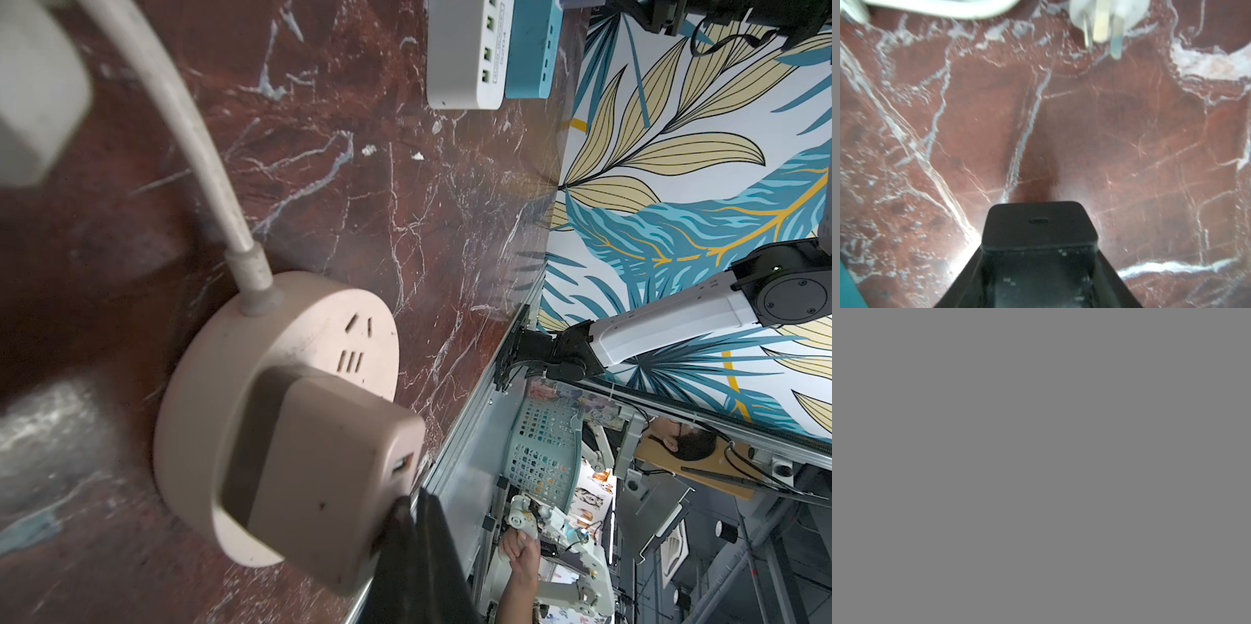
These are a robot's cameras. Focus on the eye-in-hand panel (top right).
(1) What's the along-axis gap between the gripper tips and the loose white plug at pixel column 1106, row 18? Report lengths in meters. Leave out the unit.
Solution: 0.030
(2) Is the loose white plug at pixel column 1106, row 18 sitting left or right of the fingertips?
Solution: right
